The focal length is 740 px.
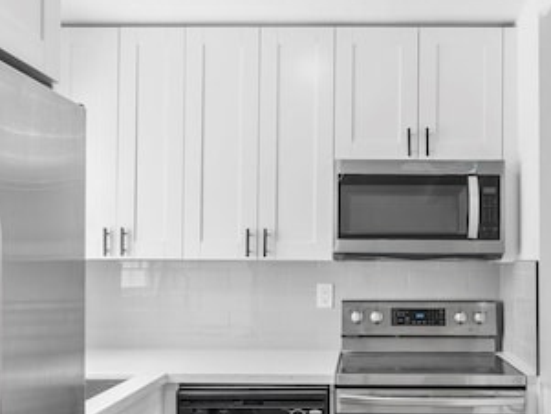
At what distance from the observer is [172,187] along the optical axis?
3.22 meters

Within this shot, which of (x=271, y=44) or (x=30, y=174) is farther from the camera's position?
(x=271, y=44)

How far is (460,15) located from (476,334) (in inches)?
54.6

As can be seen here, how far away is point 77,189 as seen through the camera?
1660mm

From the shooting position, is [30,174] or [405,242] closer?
[30,174]

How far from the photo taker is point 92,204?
10.7ft

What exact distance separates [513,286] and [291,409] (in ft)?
3.61

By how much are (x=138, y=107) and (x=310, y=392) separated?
4.64 feet

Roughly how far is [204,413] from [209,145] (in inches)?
43.9

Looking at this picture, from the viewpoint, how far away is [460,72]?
3114 millimetres

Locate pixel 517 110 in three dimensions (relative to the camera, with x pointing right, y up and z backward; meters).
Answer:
(1.01, 0.40, -3.07)

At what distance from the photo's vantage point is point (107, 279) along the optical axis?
3.58 m

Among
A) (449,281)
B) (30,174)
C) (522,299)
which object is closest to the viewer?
(30,174)

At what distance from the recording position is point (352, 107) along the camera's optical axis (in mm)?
3152

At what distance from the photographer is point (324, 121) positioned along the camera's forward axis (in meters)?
3.17

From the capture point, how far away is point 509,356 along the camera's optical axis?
312cm

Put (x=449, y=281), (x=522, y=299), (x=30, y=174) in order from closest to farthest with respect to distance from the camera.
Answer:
1. (x=30, y=174)
2. (x=522, y=299)
3. (x=449, y=281)

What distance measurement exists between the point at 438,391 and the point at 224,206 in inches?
46.5

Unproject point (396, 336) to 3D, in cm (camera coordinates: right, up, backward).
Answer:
(55, -59, -335)

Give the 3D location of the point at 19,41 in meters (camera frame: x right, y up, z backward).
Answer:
(-0.55, 0.35, -1.69)

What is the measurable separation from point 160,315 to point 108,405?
1.40 m

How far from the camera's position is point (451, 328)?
330cm
